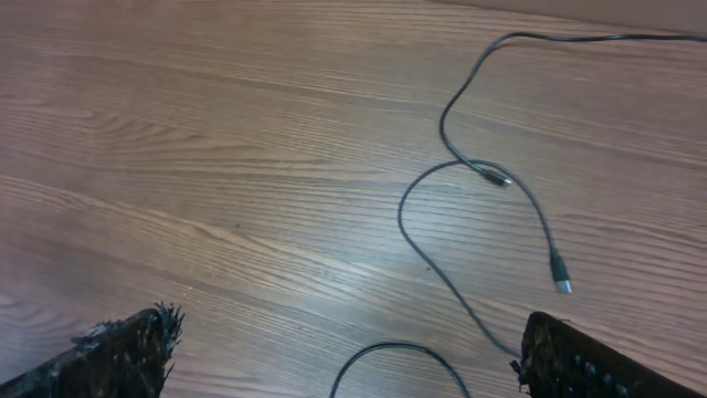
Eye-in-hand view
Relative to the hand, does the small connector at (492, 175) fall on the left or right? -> Relative to the gripper, the small connector at (492, 175) is on the right.
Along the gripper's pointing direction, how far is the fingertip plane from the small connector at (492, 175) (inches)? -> The forward offset of the small connector at (492, 175) from the gripper's fingertips along the tool axis is 13.3in.
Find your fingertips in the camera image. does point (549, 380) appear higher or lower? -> Point (549, 380) is lower in the camera image.
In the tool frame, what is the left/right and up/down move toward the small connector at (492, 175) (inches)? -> Aligning the claw with the small connector at (492, 175) in the end effector's frame takes 6.7in right and 3.4in down.
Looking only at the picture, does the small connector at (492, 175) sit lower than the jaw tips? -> No.
